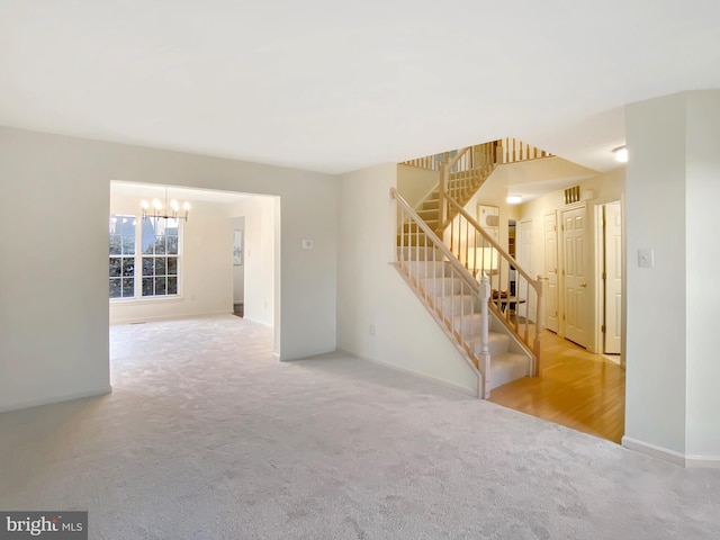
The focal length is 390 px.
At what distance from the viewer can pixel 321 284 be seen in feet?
17.5

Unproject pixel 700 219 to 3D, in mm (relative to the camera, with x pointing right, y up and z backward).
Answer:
(2207, 325, -2506)

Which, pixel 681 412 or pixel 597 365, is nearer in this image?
pixel 681 412

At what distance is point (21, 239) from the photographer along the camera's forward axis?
11.1ft

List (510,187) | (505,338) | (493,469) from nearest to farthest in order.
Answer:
(493,469) → (505,338) → (510,187)

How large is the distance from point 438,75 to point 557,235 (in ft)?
16.8

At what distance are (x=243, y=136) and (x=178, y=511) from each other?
2.93 metres

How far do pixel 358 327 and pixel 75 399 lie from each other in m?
3.11

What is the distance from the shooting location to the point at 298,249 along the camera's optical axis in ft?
16.7

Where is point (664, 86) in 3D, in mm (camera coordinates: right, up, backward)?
(1923, 1162, -2441)

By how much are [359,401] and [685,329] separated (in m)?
2.55

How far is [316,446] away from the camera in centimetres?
279

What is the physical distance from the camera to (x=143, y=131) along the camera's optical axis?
11.2 ft

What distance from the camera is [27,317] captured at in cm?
342

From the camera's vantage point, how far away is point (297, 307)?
16.7 feet

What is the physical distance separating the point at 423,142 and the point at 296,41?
205 centimetres

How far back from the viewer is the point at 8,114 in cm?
299

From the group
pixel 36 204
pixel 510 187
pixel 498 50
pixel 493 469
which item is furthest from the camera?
pixel 510 187

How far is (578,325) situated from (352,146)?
4.45 meters

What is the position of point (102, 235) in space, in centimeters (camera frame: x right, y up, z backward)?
(-251, 33, -377)

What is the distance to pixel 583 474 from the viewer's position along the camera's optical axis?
2.43 m

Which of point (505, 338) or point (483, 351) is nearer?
point (483, 351)

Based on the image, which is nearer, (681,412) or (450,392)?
(681,412)
